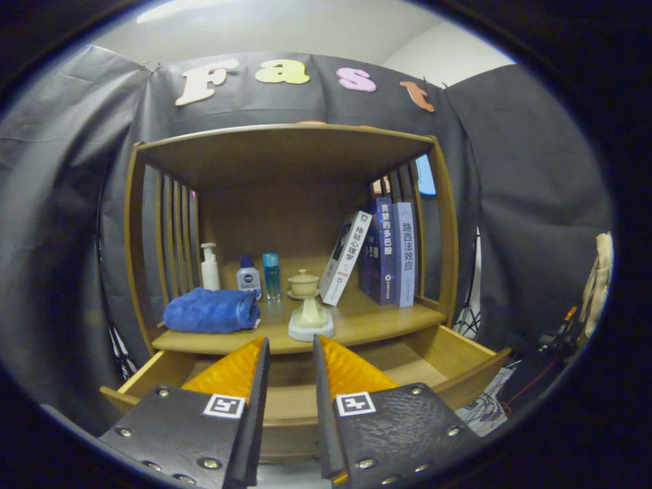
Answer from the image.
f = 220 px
State how much farther from the camera the bench located at (x=383, y=319) is than the rolled blue towel located at (x=210, y=311). Reply in plain English.
6.7 cm more distance.
Camera distance of the pulled-out drawer located at (x=451, y=353)? Reply in plain English.
It's about 29.8 cm away.
The white pump bottle located at (x=209, y=266) — depth? Reply in plain English.
Depth: 48.8 cm.
What depth does the camera see the point at (x=281, y=379) at? Reply in plain English.
The camera is 32.6 cm from the point at (x=281, y=379).
What is the direct line distance between the white pump bottle located at (x=209, y=266) and the bench located at (x=383, y=319)? Reply in plain English.
They're about 41.8 cm apart.
Could you work out the distance between the rolled blue towel located at (x=210, y=311) and the pulled-out drawer located at (x=451, y=353)? Reply in plain English.
About 42.6 cm apart.
